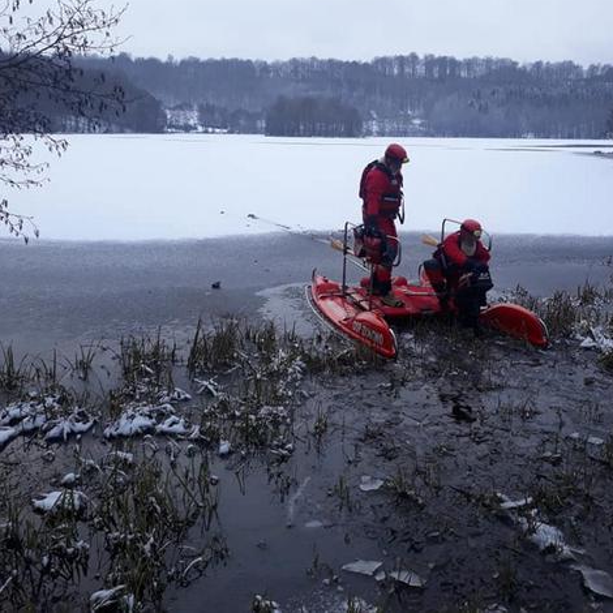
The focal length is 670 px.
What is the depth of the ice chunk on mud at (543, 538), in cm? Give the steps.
Edges: (524, 515), (570, 559)
Real size ≈ 36.7 cm
Apparent size = √((570 - 524)² + (559 - 515)²) = 64 px
Depth = focal length · real size / apparent size = 670 · 36.7 / 64 = 384.2 cm
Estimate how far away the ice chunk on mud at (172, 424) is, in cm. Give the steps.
Edges: (155, 426), (189, 428)
Real size ≈ 26.0 cm
Apparent size = √((189 - 155)² + (428 - 426)²) = 34 px
Depth = focal length · real size / apparent size = 670 · 26.0 / 34 = 512.4 cm
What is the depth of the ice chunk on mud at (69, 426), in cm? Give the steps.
Edges: (45, 440), (91, 415)
Real size ≈ 40.5 cm
Apparent size = √((91 - 45)² + (440 - 415)²) = 52 px
Depth = focal length · real size / apparent size = 670 · 40.5 / 52 = 521.8 cm
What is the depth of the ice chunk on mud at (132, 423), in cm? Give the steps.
Edges: (103, 431), (154, 418)
Real size ≈ 40.6 cm
Apparent size = √((154 - 103)² + (431 - 418)²) = 53 px
Depth = focal length · real size / apparent size = 670 · 40.6 / 53 = 513.2 cm
